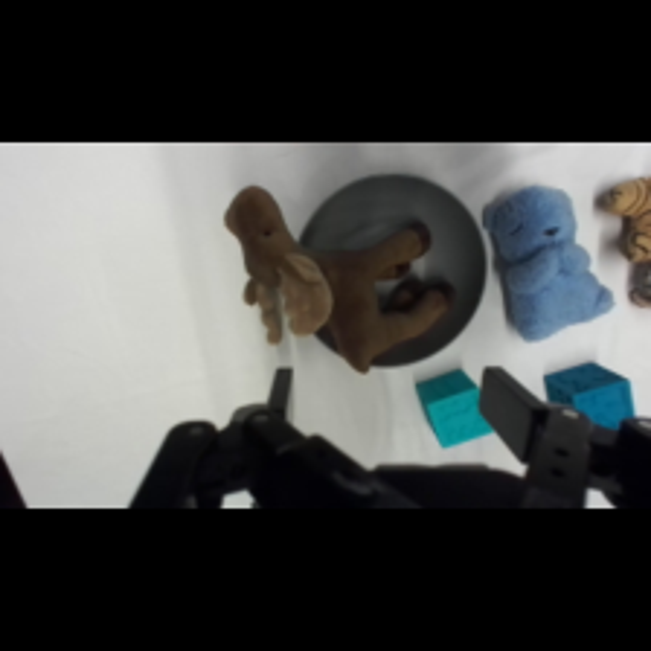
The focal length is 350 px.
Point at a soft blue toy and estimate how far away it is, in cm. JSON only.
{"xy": [550, 286], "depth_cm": 31.8}
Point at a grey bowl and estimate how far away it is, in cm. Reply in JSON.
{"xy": [367, 210], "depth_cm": 33.6}
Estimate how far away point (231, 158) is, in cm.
34.7
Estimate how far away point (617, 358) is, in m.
0.390
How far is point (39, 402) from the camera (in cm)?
42.1
